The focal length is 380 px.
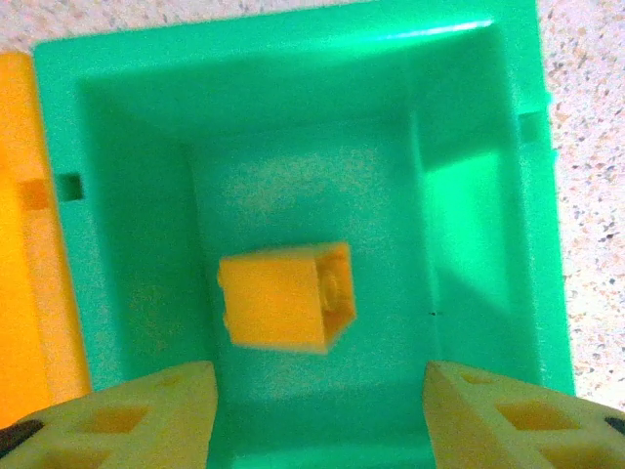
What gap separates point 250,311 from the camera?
122 mm

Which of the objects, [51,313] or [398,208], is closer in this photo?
[51,313]

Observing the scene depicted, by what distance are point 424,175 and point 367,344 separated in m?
0.08

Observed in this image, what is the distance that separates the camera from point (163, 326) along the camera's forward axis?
119 mm

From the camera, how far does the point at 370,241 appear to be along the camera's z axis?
168 mm

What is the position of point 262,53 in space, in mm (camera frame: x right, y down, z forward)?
(-12, -43, 89)

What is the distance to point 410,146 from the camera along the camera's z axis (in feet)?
0.54

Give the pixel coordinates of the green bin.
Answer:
(439,29)

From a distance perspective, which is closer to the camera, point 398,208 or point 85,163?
point 85,163

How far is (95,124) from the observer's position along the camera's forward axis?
0.320 feet

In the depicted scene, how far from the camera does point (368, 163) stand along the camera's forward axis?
0.17 meters

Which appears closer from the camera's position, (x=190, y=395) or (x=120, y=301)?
(x=190, y=395)

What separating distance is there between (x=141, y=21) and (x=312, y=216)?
4.46 inches

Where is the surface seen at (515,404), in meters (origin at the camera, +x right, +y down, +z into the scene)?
(0.037, 0.031, 0.070)

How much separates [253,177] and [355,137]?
47 millimetres

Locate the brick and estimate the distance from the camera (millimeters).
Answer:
[284, 298], 118 millimeters

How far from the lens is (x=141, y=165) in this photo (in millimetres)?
119

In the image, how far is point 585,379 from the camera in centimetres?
17.4
